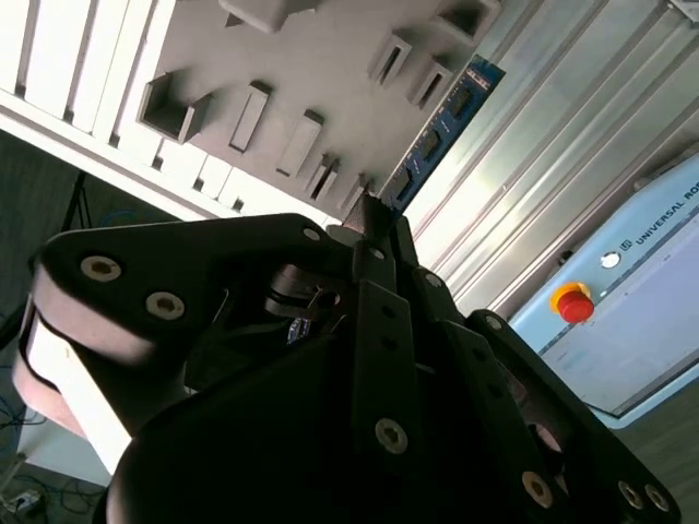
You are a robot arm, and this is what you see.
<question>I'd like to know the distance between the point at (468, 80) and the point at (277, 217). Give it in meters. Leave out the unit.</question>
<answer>0.082</answer>
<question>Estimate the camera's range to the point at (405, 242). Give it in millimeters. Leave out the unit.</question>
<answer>148</answer>
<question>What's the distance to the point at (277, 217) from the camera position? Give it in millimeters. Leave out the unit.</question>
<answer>116</answer>
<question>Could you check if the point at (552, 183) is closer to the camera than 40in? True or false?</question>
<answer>True</answer>
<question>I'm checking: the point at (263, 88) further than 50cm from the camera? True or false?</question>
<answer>False</answer>
